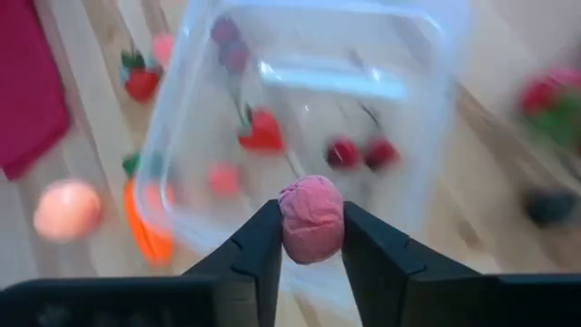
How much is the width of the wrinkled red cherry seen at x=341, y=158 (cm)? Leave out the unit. 2.2
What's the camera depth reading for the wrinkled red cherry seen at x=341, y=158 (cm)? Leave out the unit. 21.5
